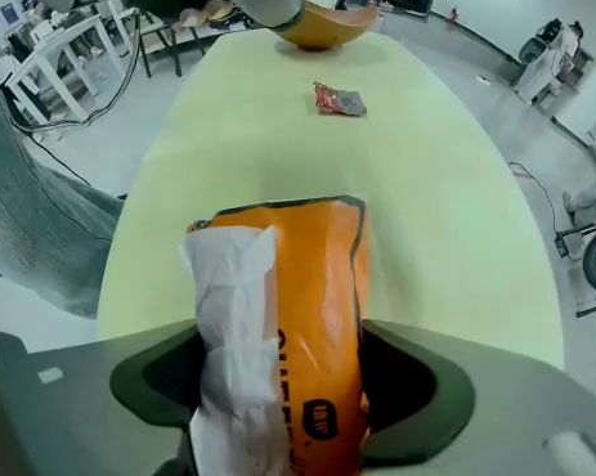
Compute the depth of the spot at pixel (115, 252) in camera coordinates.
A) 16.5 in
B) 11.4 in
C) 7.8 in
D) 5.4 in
D
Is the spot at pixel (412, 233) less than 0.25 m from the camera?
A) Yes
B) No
A
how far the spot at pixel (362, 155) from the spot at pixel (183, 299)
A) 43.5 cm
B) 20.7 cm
B
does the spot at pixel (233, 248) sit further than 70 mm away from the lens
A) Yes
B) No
A
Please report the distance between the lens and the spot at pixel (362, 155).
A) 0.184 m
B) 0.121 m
A
